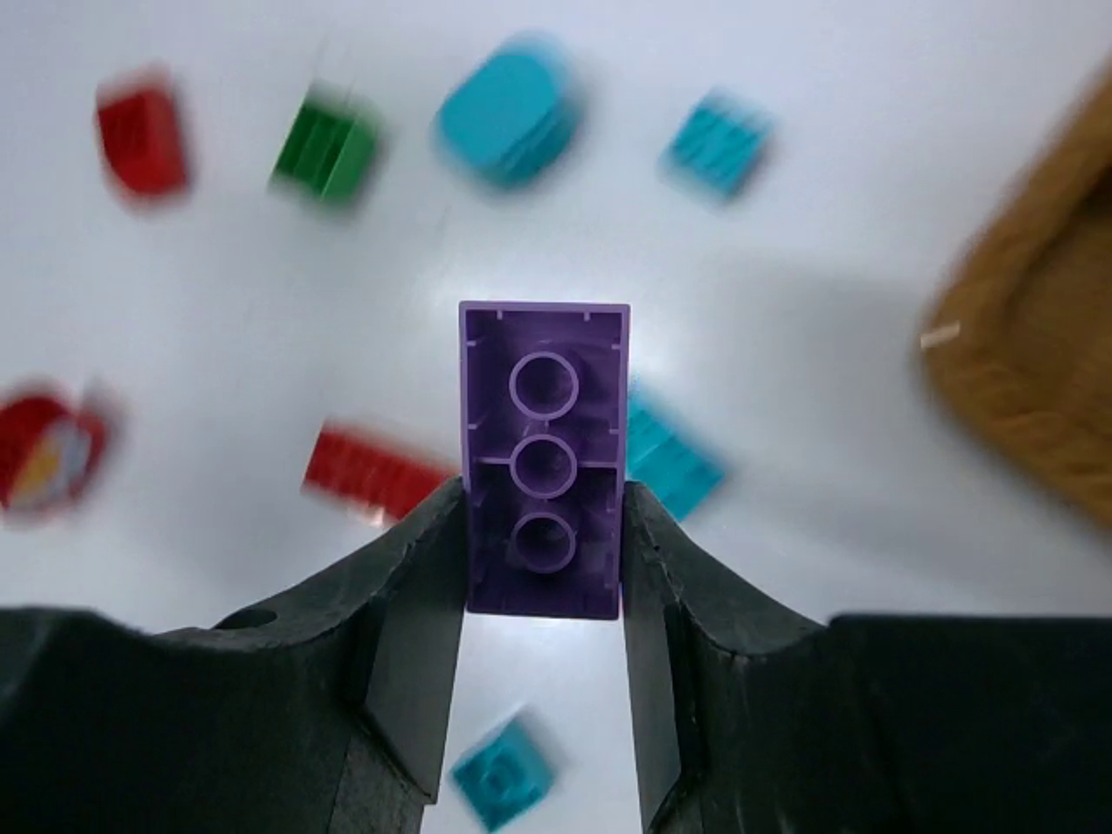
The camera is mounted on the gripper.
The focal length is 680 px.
If a vertical crop line were drawn between the green brick located at <325, 157> and the purple lego located at <542, 390>, which side, right or left, should you keep to retain the green brick located at <325, 157>?
left
In image coordinates where x increases rightward, what sign, negative or positive, does the horizontal displacement from the purple lego located at <542, 390> to the green brick located at <325, 157> have?
negative
In the OpenGL convention, where the camera looks down the negative z axis, which object has a z value nearer to zero, the purple lego located at <542, 390> or the green brick located at <325, 157>?
the purple lego
